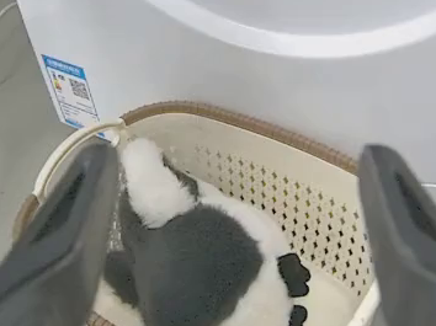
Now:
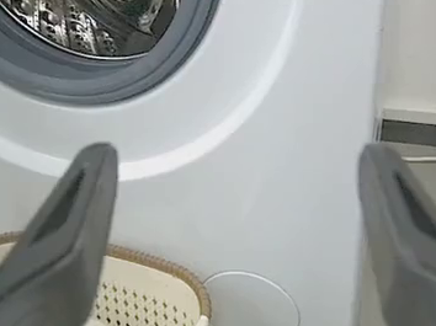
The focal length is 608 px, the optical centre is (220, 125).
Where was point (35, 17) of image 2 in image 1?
out of view
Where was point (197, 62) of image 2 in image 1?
out of view
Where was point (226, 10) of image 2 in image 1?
out of view
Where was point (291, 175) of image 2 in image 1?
out of view
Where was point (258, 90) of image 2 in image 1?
out of view
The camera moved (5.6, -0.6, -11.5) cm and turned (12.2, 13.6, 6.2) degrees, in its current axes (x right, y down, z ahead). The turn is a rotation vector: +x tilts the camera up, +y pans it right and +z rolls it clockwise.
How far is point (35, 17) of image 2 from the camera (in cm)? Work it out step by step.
Match in image 1: out of view, so can't triangulate
Estimated depth ≈ 70.8 cm
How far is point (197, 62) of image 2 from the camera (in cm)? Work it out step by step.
Match in image 1: out of view, so can't triangulate
Estimated depth ≈ 54.7 cm
